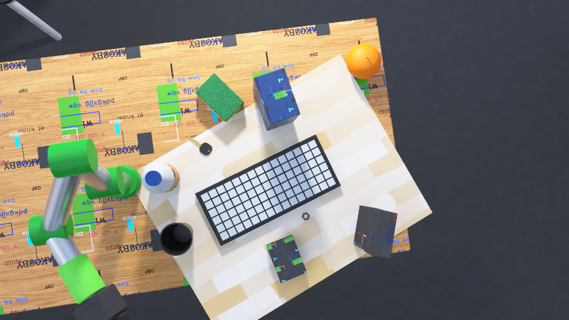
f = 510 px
camera to the keyboard at 267,190 distance pls
A rough figure will do. Answer: About 113 centimeters
Depth estimate for the spot at pixel 327,162, please. A rough figure will do. Answer: About 114 centimeters
The sponge at 220,98 closer than 200 centimeters to the lens? Answer: Yes
